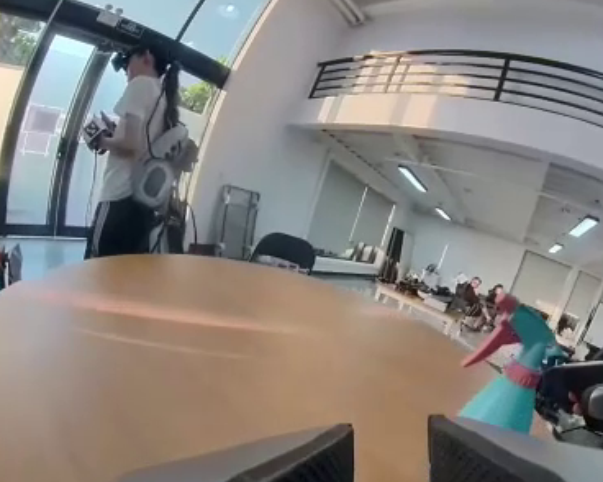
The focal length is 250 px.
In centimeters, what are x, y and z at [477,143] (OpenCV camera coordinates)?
(172.3, -113.9, 216.9)

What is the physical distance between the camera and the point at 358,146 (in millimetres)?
4766

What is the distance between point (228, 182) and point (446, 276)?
467.8cm

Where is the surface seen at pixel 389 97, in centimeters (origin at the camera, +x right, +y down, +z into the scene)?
(95.2, -182.9, 288.2)

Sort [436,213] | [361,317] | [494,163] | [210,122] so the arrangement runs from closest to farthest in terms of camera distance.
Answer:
[361,317], [494,163], [210,122], [436,213]

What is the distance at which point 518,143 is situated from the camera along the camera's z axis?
1.744 metres

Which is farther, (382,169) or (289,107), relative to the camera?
(382,169)

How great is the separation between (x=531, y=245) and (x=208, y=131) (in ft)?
20.259

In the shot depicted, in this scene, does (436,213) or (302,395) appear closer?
(302,395)

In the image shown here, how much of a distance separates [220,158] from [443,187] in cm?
385.9

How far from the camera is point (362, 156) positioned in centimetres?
521.5

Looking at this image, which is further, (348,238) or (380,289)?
(348,238)

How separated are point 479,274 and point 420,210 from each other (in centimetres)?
207.1

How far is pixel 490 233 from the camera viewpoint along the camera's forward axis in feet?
14.046

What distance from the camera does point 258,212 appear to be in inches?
171.33

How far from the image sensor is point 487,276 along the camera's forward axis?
165.04 inches

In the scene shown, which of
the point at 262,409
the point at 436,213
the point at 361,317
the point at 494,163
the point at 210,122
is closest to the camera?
the point at 262,409

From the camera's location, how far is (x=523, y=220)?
359.2cm

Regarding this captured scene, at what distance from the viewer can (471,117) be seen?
2.117 meters

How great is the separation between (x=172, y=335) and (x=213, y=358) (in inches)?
2.87

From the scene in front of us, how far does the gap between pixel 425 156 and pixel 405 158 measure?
0.493 m

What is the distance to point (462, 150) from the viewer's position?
290.0 cm

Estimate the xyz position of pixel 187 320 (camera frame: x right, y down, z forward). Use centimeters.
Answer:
(-17.7, 11.1, 37.0)
